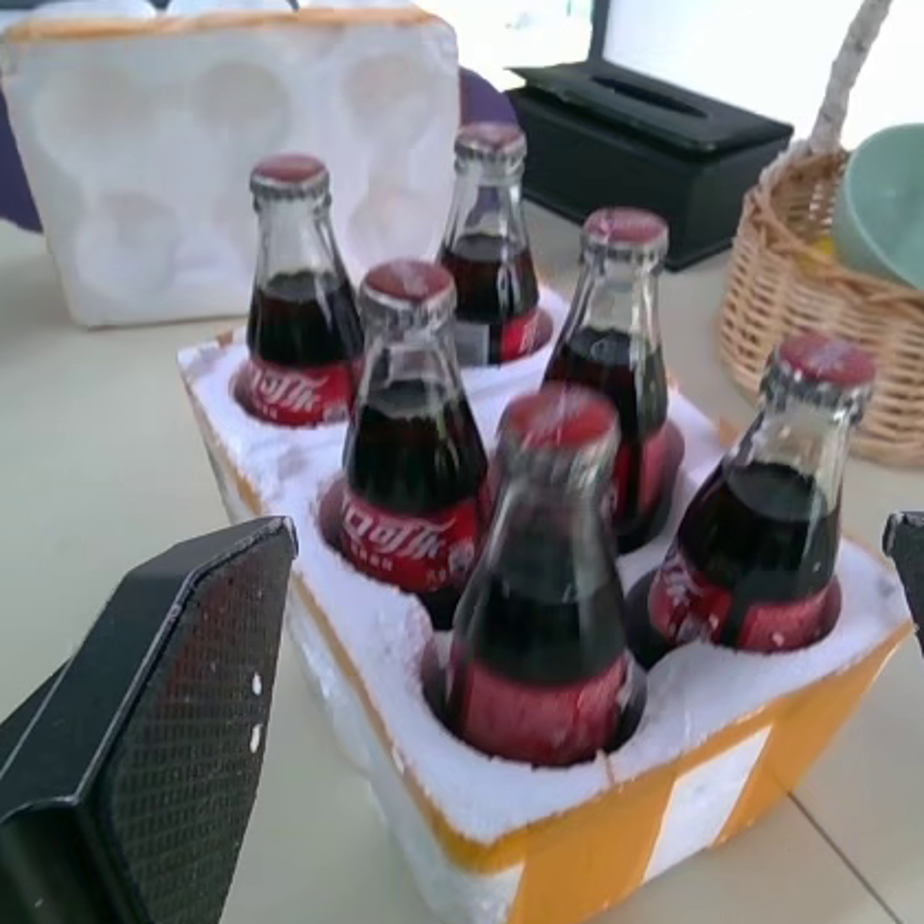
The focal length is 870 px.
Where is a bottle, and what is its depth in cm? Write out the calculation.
Position in the image: (301, 374)
Endpoints: (295, 426), (314, 159)
Size in pixels = √((314 - 295)² + (426 - 159)²) = 268 px
True size ≈ 9.8 cm
Distance = focal length × true size / size in pixels = 870 × 9.8 / 268 = 31.8 cm
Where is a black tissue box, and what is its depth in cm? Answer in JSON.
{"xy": [617, 137], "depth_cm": 65.2}
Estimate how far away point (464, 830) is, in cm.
21.1
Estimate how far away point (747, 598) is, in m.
0.249
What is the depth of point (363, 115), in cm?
51.6
